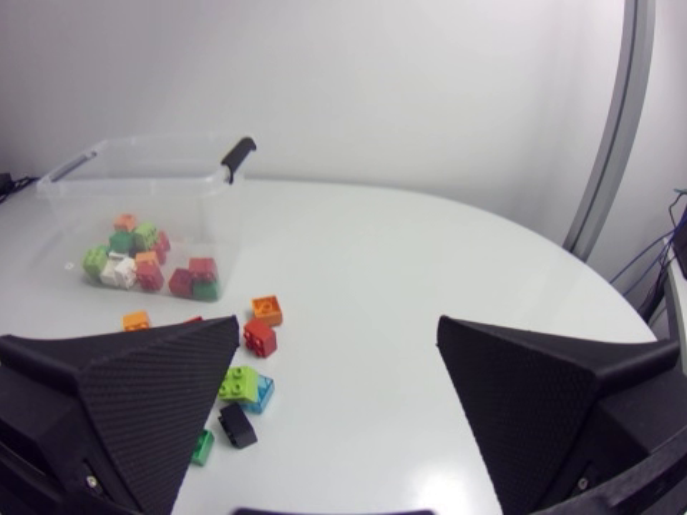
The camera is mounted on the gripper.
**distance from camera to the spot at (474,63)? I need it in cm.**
57.9 cm

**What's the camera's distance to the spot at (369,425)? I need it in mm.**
287 mm

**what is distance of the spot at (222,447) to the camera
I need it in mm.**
250 mm

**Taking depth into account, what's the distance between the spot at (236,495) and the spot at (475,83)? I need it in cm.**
80.7 cm

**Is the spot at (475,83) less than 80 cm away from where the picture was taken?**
Yes

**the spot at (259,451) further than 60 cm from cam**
No

